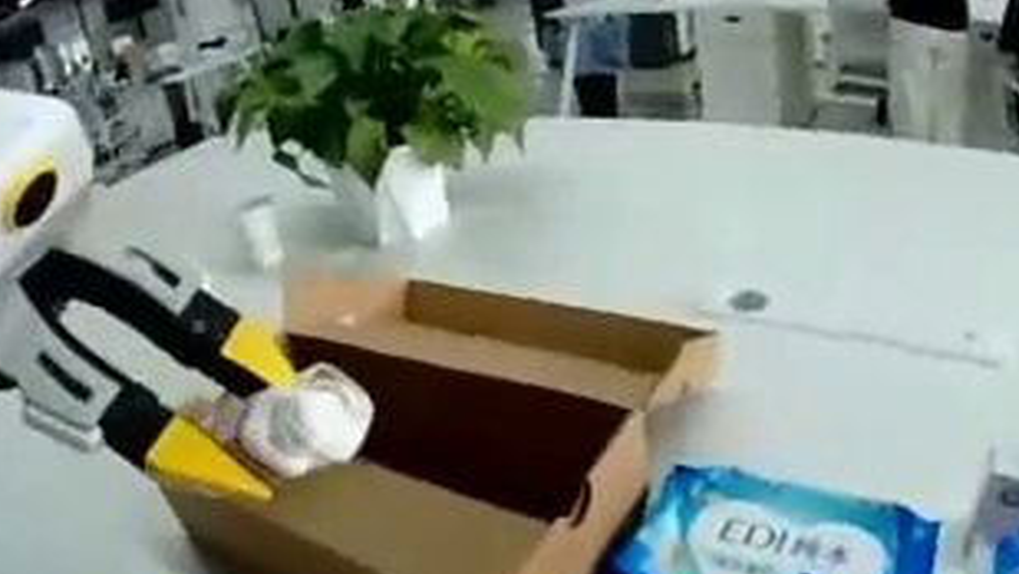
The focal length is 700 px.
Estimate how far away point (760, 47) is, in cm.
285.6
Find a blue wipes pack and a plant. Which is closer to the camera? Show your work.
Blue wipes pack: pixel (806, 569), depth ≈ 30.6 cm
Plant: pixel (351, 87), depth ≈ 74.5 cm
Compare the depths: 30.6 < 74.5
Closer: blue wipes pack
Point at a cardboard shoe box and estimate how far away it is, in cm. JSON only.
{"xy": [446, 549], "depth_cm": 41.7}
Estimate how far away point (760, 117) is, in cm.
303.0
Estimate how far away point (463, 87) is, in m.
0.750
